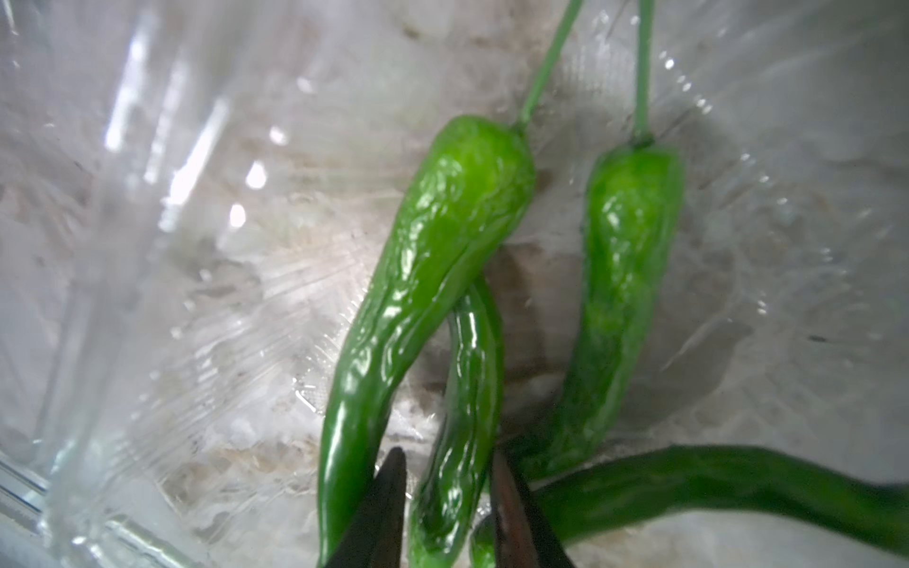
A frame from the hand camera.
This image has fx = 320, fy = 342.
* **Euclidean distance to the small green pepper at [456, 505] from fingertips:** 0.010 m
